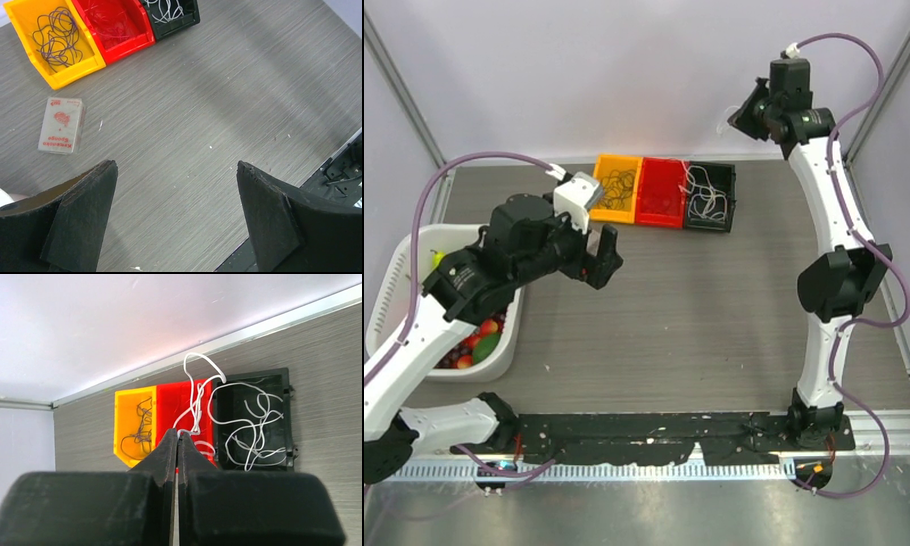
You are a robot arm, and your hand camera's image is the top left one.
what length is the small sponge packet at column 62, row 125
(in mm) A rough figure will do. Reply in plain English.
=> close to 112 mm
